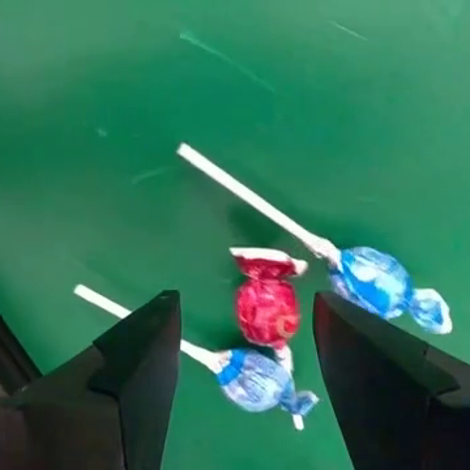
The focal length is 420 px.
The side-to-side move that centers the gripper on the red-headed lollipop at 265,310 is 5 mm to the right.
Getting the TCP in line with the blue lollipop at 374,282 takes 34 mm to the right and 4 mm up.
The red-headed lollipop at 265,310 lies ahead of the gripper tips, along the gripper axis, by 16 mm.
